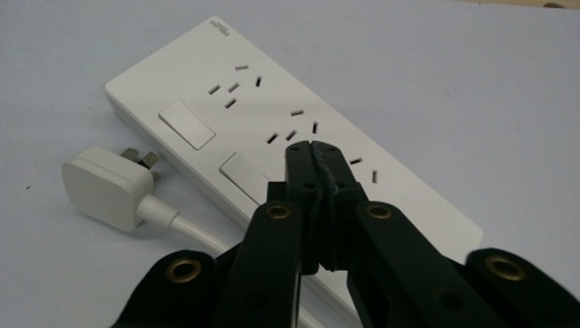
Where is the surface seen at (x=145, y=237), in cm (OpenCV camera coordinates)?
(-7.4, 3.8, 15.4)

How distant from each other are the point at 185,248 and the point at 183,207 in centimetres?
2.2

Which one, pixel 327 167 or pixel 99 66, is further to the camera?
pixel 99 66

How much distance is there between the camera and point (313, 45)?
0.226 m

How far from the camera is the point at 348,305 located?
0.452ft

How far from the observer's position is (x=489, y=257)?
6.1 centimetres

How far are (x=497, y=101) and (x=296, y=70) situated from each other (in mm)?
170

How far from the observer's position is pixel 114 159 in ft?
0.444

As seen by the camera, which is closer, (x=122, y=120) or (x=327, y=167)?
(x=327, y=167)

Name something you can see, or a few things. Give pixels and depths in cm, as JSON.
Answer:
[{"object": "strip", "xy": [274, 129], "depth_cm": 16.5}]

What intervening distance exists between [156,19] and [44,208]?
0.141 metres

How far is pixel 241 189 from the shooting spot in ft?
0.488

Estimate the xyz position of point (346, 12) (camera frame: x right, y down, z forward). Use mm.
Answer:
(49, -126, 247)

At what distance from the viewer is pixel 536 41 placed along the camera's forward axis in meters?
0.283

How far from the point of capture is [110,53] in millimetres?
191

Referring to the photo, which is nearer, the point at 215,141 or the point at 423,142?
the point at 215,141

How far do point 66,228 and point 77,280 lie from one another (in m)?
0.027

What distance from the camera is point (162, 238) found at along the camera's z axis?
15.5 cm
